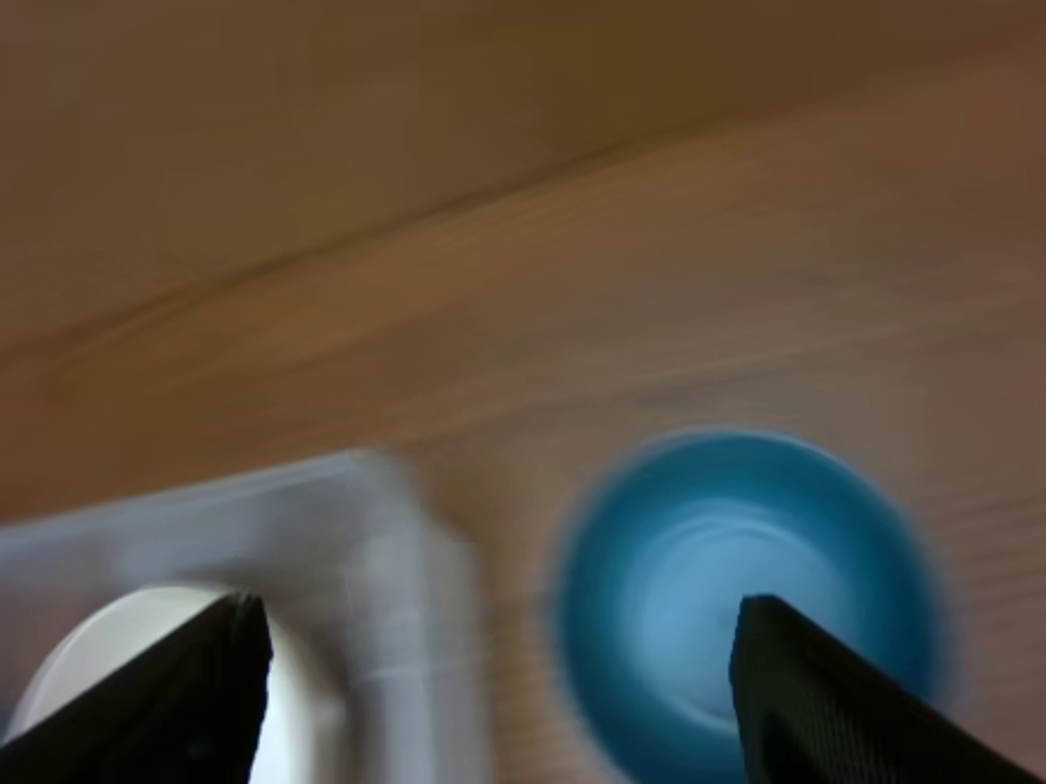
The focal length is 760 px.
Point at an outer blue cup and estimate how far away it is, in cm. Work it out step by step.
Pixel: (734, 516)
Endpoints: (564, 666), (906, 526)
Apparent size = sqrt((906 - 564)^2 + (666 - 526)^2) = 370 px
Real size ≈ 18.8 cm
Depth = focal length * real size / apparent size = 760 * 18.8 / 370 = 38.6 cm
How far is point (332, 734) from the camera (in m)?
0.412
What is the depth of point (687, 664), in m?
0.385
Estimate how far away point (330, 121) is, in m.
0.501
